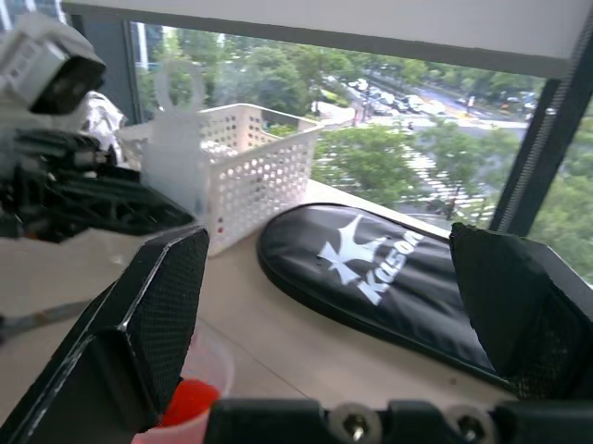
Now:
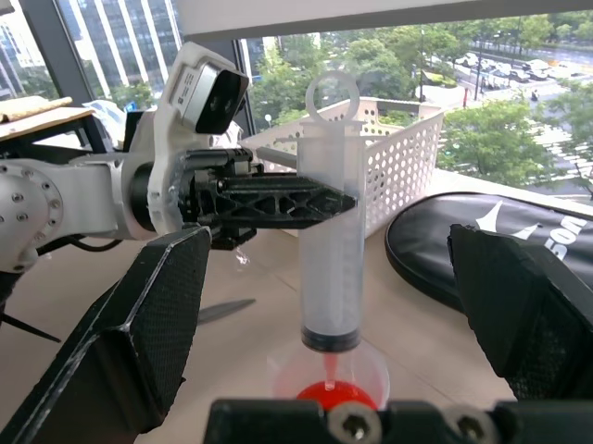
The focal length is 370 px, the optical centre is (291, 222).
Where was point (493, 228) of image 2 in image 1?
[351, 238]
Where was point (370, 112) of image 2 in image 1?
[255, 119]
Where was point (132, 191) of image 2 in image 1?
out of view
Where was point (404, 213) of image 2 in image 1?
[278, 218]
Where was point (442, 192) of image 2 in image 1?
[315, 202]
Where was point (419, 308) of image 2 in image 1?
[278, 307]
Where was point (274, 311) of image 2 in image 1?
hidden
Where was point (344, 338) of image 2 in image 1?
hidden
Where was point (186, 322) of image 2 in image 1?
on the gripper
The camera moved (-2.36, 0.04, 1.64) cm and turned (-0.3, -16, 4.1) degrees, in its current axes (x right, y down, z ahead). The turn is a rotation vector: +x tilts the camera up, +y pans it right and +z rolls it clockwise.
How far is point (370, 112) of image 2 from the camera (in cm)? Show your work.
In image 1: (255, 119)
Lens distortion: small
Without the rotation = (255, 119) rotated by (0.3, 16, -4.1) degrees = (352, 115)
Disparity in x = 352 - 370 = -18 px
Pixels from centre = 352 - 291 = 61 px
Depth = (focal length * move right - pixels from centre * move ahead) / disparity = (370 * (-2.36) - 61 * 1.64) / (-18) = (-873.2 - 100.04) / (-18) = -973.24 / (-18) = 54.1 cm
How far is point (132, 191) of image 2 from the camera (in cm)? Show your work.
In image 1: out of view, so can't triangulate
Estimated depth ~ 23.5 cm
